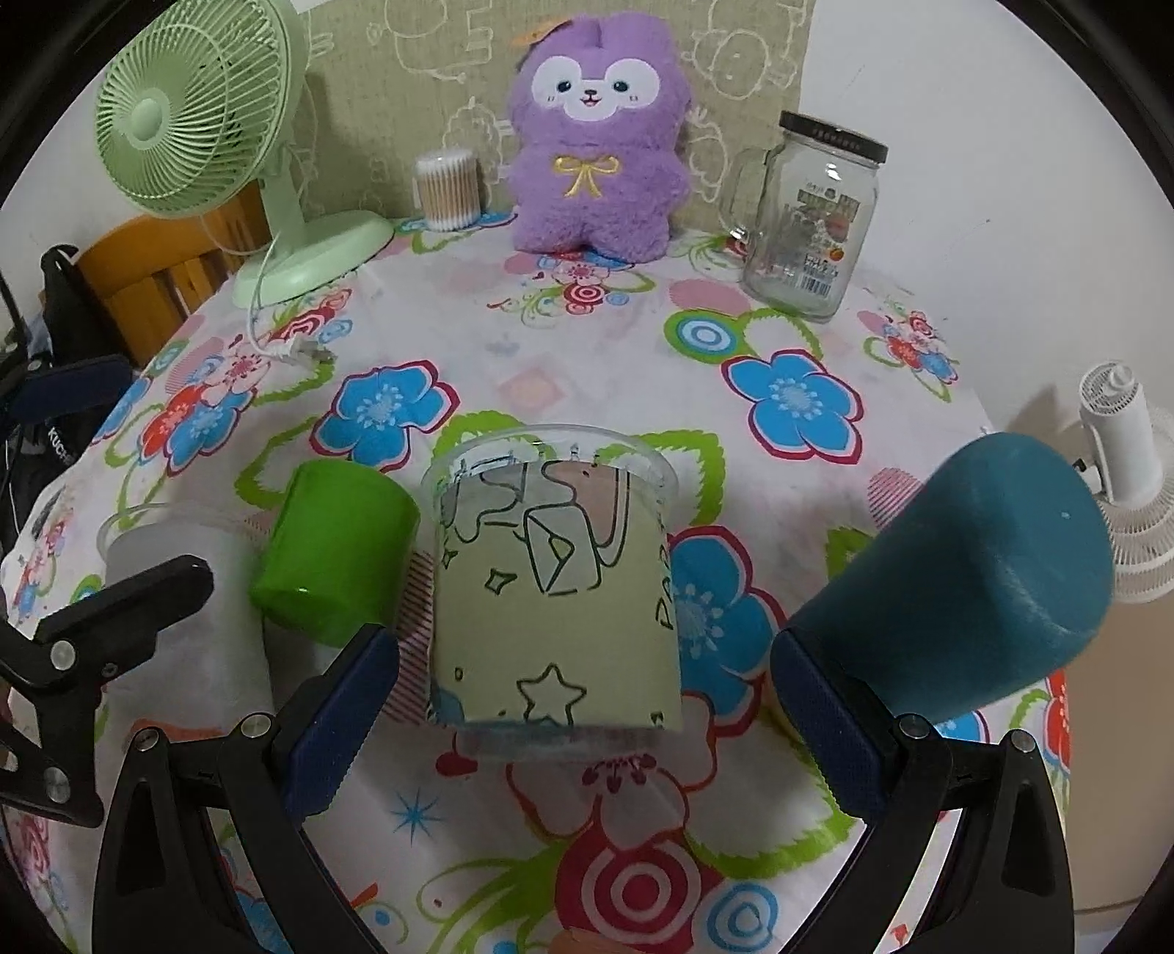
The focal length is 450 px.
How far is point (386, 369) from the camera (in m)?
0.230
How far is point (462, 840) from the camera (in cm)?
10.7
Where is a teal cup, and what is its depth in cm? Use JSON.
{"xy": [954, 588], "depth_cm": 5.8}
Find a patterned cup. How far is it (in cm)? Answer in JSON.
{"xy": [555, 588], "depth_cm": 9.1}
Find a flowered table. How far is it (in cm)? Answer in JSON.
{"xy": [514, 353], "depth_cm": 23.6}
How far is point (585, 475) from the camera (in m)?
0.104
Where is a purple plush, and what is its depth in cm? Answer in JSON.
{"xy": [595, 133], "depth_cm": 23.0}
